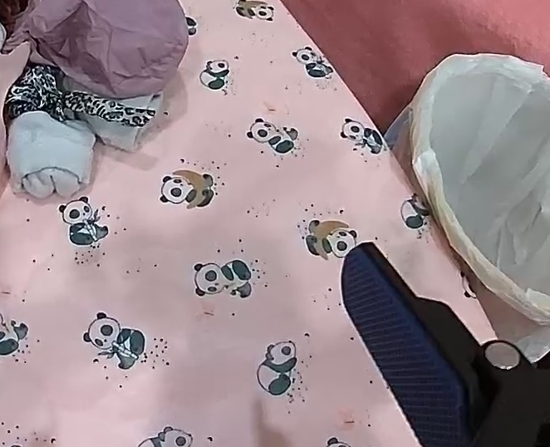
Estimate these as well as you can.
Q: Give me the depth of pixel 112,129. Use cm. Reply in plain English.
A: Maybe 31.6 cm.
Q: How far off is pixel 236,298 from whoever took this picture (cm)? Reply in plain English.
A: I'd say 30.7 cm.
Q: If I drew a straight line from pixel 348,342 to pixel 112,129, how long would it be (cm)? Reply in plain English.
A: It's about 20.3 cm.
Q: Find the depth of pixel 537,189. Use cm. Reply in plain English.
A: Looks like 49.6 cm.
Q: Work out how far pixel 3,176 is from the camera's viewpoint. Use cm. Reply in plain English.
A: Depth: 30.9 cm.
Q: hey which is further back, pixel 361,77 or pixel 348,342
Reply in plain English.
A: It would be pixel 361,77.
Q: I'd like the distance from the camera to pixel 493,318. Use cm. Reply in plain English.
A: It's roughly 35.1 cm from the lens.
